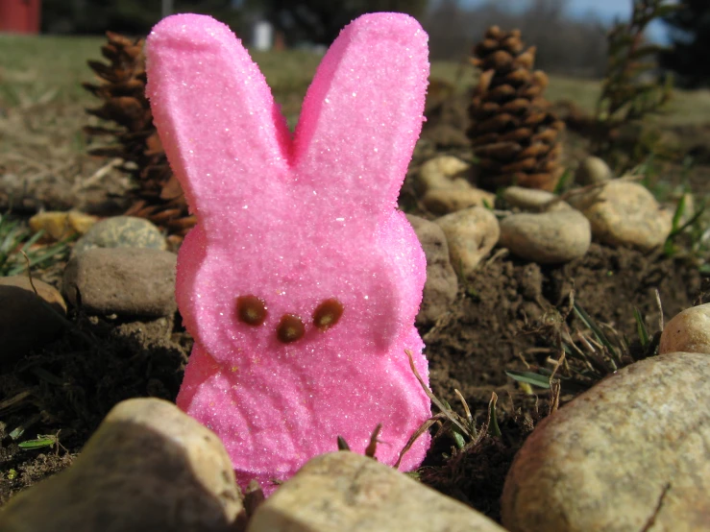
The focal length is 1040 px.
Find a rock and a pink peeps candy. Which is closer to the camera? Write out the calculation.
Rock: at (122, 281), depth ~ 18.4 cm
Pink peeps candy: at (297, 244), depth ~ 15.1 cm
Compare the depths: 15.1 < 18.4
Answer: pink peeps candy
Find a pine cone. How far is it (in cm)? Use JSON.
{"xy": [135, 135], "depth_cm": 21.6}
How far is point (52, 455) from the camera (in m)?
0.164
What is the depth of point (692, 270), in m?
0.242
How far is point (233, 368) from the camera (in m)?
0.154
